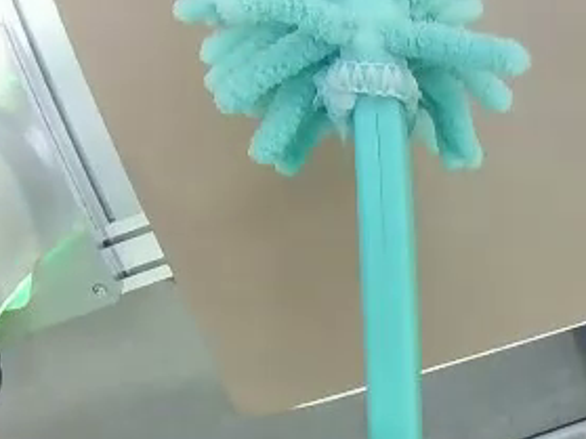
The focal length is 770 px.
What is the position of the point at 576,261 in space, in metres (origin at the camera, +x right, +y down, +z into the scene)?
(0.168, 0.023, 0.435)

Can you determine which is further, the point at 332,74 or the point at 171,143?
the point at 171,143

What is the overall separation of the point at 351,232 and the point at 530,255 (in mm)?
107

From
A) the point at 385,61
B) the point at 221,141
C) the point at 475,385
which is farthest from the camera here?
the point at 475,385

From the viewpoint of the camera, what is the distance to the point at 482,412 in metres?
1.329

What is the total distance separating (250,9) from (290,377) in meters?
0.372

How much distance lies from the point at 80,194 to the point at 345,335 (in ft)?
0.723

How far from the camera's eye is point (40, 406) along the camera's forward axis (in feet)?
4.512

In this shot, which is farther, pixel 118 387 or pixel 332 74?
pixel 118 387

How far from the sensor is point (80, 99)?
0.509 m

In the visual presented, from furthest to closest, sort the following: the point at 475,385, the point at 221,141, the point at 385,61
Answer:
the point at 475,385 > the point at 221,141 > the point at 385,61

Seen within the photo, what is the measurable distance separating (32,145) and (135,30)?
15.7cm

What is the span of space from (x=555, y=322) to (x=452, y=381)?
900 millimetres

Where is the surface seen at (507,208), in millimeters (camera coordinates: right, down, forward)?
(122, -7, 427)

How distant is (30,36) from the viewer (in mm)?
495

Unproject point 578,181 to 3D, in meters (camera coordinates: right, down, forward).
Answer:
(0.162, -0.024, 0.418)

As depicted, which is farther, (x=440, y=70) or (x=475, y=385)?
(x=475, y=385)

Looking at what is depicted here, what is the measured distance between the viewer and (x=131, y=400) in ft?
4.434

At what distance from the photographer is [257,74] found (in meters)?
0.137

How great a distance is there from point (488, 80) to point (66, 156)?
1.426 feet

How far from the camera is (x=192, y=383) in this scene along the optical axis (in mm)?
1327

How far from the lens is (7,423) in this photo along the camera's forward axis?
139.9cm

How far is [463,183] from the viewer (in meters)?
0.422
